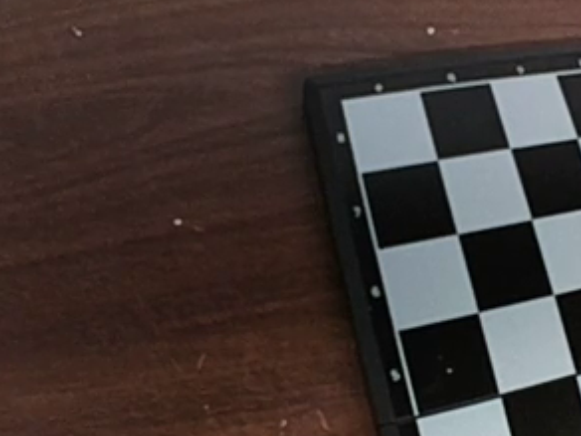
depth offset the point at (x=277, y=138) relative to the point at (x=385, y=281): 1.5 inches
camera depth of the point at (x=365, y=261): 9.9 inches
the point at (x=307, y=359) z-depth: 10.0 inches
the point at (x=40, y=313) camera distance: 10.4 inches
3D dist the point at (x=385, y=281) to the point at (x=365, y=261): 0.4 inches
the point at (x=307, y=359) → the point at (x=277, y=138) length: 3.7 inches
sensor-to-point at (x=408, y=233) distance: 10.0 inches
